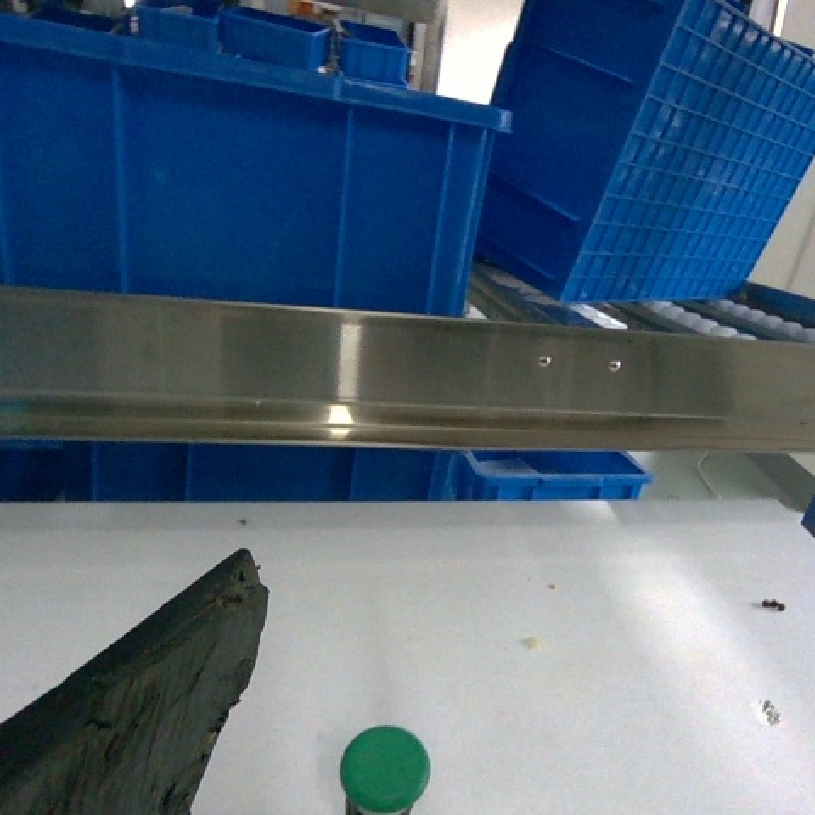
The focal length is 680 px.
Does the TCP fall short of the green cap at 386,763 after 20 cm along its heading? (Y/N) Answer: N
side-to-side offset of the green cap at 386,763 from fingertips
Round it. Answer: Just about 5 cm left.
